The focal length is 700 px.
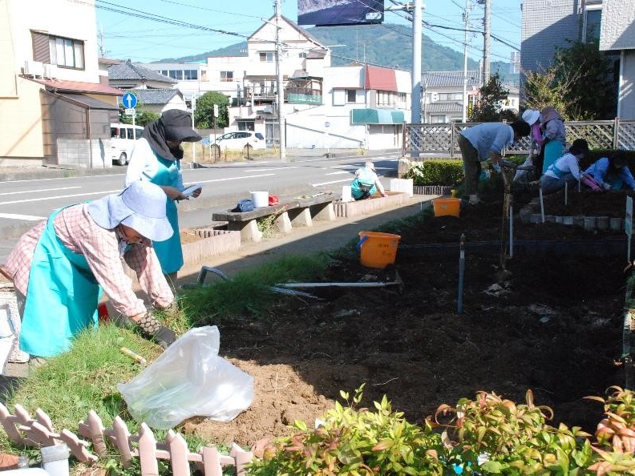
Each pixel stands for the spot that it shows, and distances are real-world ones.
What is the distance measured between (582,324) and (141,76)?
205 ft

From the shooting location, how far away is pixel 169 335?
13.5ft

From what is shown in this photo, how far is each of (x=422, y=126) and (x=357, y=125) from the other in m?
40.1

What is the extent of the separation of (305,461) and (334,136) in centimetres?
5960

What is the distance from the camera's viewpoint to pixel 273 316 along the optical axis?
5.39 m

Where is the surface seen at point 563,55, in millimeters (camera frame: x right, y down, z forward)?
(7893, -5859, 22454)

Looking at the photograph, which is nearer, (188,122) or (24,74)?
(188,122)

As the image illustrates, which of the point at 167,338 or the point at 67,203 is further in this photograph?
the point at 67,203

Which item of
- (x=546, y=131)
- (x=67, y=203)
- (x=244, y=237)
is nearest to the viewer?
(x=244, y=237)

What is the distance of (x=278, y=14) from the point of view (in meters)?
38.7

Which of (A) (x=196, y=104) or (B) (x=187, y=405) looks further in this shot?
(A) (x=196, y=104)

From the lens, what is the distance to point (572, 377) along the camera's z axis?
423cm

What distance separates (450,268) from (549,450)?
5432mm

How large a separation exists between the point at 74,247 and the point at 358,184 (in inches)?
408

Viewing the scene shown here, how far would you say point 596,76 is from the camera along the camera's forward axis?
72.3 feet

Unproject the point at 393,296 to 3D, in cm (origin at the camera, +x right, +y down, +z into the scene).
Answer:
(66, 52, 611)

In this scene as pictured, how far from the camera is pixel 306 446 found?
209cm

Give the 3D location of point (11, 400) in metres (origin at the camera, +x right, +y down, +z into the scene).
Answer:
(-1.68, 0.89, 3.82)

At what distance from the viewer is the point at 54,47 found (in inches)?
1148

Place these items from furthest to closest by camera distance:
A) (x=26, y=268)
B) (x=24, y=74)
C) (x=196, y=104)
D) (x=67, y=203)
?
(x=196, y=104) > (x=24, y=74) > (x=67, y=203) > (x=26, y=268)

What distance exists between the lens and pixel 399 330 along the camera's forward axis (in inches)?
197

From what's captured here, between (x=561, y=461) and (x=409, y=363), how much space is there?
251 centimetres

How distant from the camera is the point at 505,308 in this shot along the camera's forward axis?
5.80 m
